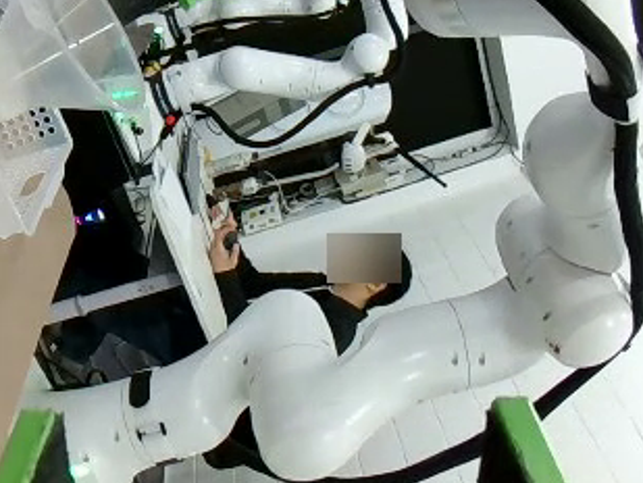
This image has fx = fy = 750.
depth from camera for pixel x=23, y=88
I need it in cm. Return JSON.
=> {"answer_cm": 35.1}
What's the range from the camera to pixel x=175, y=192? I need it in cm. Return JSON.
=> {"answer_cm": 209.1}
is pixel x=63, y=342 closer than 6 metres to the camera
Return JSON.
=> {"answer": true}
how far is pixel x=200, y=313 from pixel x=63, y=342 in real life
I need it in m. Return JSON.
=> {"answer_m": 0.850}
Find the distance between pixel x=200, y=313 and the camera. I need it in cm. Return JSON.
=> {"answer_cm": 203.0}
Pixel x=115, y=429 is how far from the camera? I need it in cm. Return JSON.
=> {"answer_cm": 80.0}
